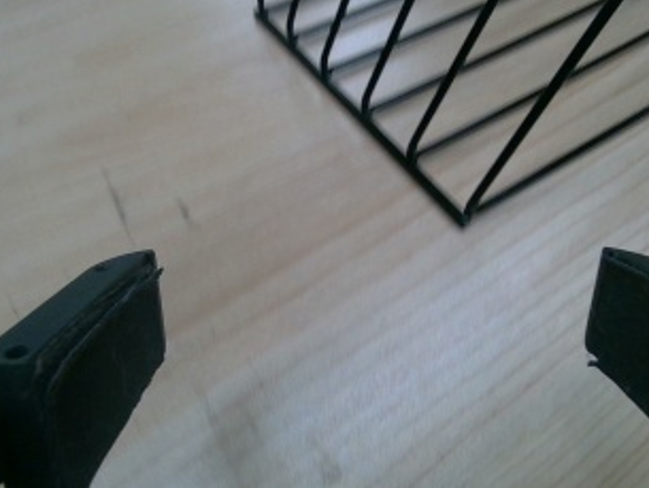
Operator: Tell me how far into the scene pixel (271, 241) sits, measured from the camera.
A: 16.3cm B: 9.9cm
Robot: A
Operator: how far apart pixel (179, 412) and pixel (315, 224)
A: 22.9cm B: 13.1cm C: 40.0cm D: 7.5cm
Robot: D
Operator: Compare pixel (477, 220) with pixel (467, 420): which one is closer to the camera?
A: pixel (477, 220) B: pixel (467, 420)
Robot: B
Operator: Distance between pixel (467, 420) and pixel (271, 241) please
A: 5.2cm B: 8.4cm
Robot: B
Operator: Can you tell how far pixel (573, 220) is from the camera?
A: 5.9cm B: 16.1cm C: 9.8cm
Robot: B
